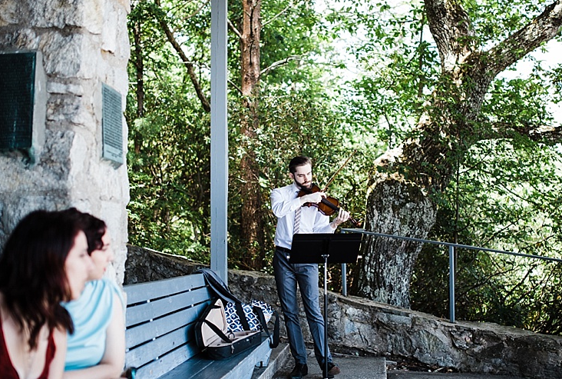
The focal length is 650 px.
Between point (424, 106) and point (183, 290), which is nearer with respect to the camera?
point (183, 290)

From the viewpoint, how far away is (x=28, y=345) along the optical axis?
6.89 ft

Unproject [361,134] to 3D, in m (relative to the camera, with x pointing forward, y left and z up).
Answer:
(7.68, -0.96, 0.65)

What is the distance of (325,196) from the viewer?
4.22m

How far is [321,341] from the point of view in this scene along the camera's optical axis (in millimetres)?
4290

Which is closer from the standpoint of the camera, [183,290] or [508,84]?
[183,290]

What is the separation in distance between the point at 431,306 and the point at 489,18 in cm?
356

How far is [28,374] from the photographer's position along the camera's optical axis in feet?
6.87

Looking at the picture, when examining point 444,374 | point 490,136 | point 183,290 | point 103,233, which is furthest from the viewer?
point 490,136

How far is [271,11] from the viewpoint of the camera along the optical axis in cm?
865

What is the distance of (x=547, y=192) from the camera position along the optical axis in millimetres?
7321

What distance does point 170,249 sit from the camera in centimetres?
820

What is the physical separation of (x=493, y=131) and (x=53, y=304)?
5.97m

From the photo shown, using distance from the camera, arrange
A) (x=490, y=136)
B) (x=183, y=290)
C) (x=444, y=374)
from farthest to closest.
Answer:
1. (x=490, y=136)
2. (x=444, y=374)
3. (x=183, y=290)

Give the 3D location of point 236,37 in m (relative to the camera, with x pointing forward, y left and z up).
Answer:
(8.87, 0.60, 2.07)

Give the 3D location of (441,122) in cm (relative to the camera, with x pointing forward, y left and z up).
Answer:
(715, -179, 75)

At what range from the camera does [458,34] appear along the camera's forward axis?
24.4ft

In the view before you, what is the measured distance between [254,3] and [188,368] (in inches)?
235

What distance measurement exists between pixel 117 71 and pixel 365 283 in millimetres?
4626

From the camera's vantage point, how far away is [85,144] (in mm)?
2728

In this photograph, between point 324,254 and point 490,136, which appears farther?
point 490,136

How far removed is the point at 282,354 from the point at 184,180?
415 centimetres

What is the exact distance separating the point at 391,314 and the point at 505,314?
2.05 metres
